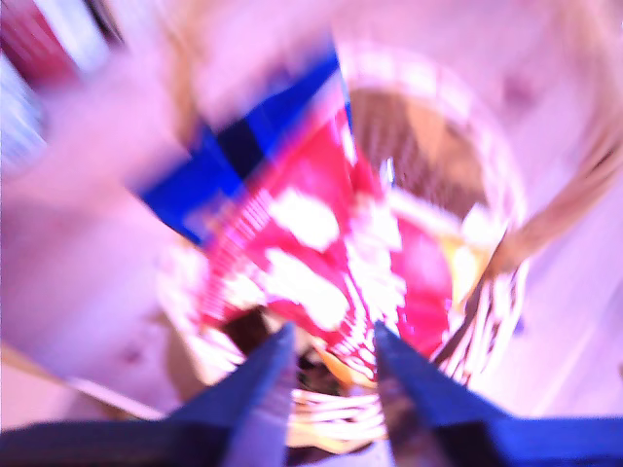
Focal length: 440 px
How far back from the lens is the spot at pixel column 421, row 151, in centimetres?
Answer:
About 30.0 cm
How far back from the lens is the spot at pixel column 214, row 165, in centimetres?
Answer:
About 20.6 cm
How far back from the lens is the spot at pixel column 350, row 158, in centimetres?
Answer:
About 21.0 cm
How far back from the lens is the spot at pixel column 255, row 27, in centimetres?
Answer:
About 48.3 cm
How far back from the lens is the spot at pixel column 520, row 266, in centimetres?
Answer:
About 23.2 cm
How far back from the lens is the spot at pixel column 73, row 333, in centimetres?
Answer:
About 33.1 cm
